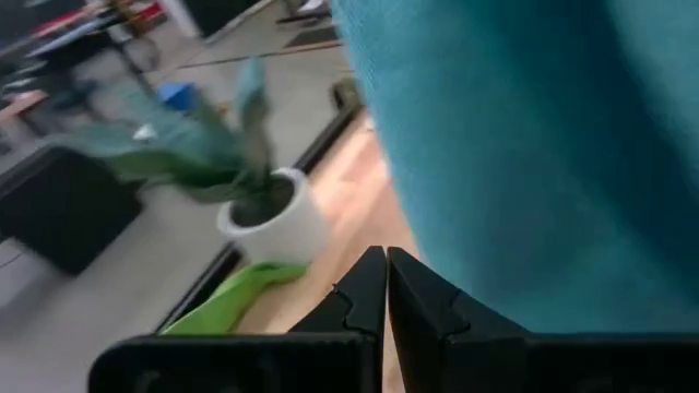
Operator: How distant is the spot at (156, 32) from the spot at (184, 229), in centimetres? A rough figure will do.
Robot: 509 cm
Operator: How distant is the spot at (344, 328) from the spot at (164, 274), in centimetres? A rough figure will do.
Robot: 211 cm
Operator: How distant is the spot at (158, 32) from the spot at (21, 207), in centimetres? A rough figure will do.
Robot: 491 cm
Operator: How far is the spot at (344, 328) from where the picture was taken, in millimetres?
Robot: 60 mm
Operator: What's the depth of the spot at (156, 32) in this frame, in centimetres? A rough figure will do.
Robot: 569 cm
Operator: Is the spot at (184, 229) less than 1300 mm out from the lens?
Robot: No
